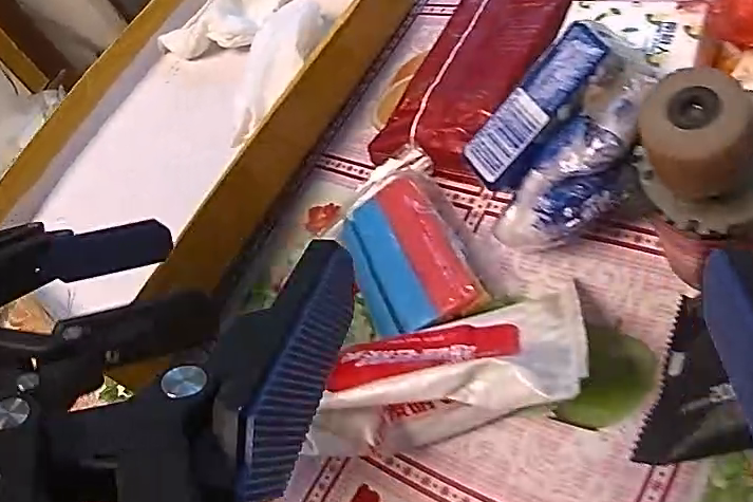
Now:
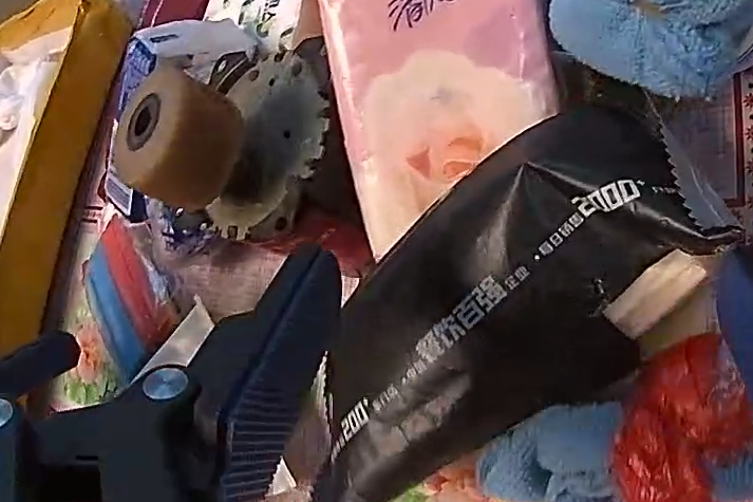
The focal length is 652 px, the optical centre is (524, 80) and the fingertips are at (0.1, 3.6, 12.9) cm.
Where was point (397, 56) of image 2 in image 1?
out of view
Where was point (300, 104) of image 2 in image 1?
out of view
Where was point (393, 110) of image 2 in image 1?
out of view
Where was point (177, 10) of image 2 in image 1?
[513, 7]
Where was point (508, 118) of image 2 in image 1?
out of view
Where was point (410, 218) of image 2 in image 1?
out of view
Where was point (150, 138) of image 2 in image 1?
[709, 125]
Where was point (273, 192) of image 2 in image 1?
[745, 201]
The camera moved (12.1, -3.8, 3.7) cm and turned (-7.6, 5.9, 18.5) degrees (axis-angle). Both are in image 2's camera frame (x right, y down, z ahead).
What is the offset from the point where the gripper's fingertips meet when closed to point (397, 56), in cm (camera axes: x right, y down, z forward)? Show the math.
In image 1: out of view, so can't triangulate
Depth by eye ≈ 16.0 cm
Right of the camera = (x - centre x) * depth / focal length = (397 - 524) * 16.0 / 652 = -3.1 cm
Down from the camera = (y - centre y) * depth / focal length = (56 - 80) * 16.0 / 652 = -0.6 cm
Offset = (right, down, depth) - fingertips = (-3.1, -0.6, 16.0) - (0.1, 3.6, 12.9) = (-3.2, -4.2, 3.1) cm
Would closing now pinch that exact spot? no
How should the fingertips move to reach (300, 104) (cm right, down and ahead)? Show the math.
In image 1: out of view, so can't triangulate
Depth by eye ≈ 17.3 cm
Right of the camera ≈ -6.2 cm
Down from the camera ≈ 0.6 cm
Offset = (right, down, depth) - fingertips = (-6.2, 0.6, 17.3) - (0.1, 3.6, 12.9) = (-6.3, -3.0, 4.4) cm
Would closing now pinch that exact spot? no
